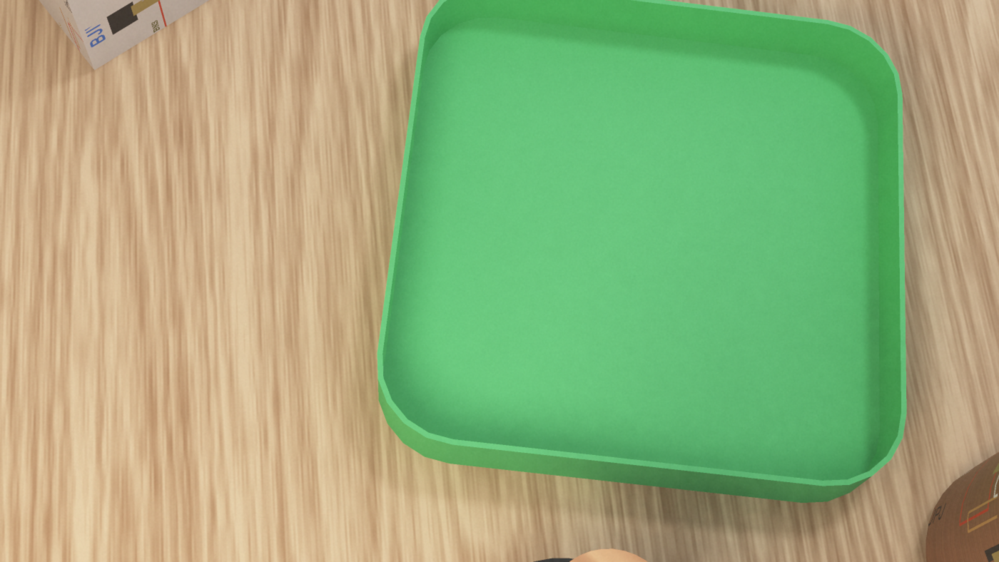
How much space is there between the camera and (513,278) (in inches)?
23.19

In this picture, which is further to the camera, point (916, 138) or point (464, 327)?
point (916, 138)

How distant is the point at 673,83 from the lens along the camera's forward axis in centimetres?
62.9

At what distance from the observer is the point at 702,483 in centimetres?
55.2

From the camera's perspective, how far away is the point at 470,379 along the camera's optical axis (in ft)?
1.875

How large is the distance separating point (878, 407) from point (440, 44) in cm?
24.6

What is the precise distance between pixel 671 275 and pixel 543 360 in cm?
6.7

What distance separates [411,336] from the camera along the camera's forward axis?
0.577m

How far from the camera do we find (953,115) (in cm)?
63.7

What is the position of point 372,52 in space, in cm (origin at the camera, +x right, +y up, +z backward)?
(-5.6, 10.2, -62.8)

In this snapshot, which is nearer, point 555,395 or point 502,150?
point 555,395

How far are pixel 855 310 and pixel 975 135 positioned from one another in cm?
10.8

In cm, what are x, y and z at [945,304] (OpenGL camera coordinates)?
(19.1, -1.0, -60.2)

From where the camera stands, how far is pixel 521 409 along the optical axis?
22.38 inches

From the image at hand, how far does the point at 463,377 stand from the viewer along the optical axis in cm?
57.2

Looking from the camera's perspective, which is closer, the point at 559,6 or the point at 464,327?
the point at 464,327

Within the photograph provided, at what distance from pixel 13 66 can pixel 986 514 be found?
43.8 centimetres
